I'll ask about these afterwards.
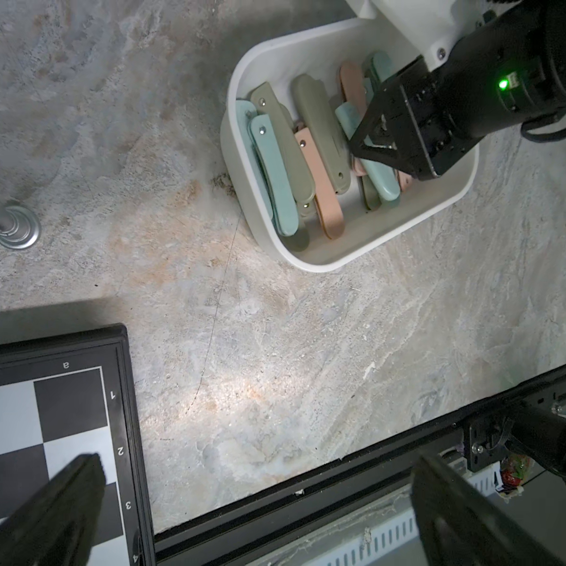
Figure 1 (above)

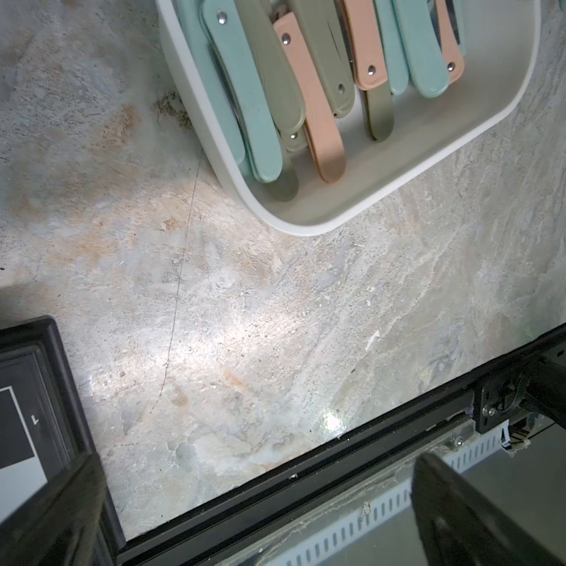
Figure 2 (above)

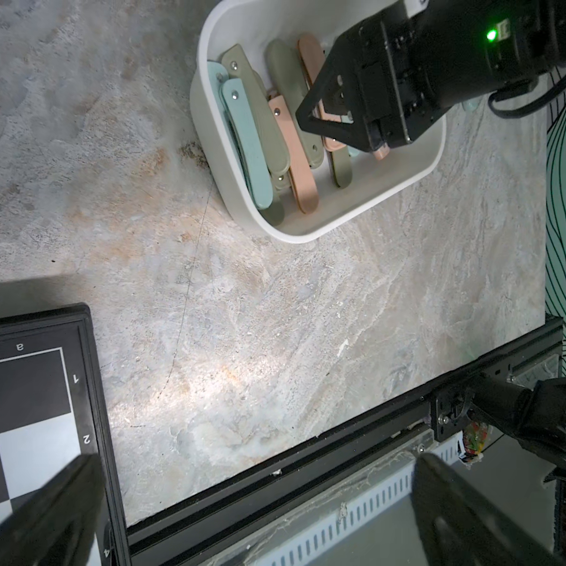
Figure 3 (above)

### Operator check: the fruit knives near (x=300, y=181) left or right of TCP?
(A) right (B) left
(A)

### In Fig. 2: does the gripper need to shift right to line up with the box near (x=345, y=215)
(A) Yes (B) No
(A)

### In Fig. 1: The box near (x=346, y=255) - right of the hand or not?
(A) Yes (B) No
(A)

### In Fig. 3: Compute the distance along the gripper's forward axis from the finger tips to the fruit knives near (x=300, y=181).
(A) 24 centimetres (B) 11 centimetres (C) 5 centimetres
(A)

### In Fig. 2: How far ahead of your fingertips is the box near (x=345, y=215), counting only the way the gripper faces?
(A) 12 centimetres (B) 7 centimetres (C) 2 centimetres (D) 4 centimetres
(A)

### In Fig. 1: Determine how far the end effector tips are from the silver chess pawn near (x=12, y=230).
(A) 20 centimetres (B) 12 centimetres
(A)

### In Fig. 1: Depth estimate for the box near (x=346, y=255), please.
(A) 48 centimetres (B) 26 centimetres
(B)

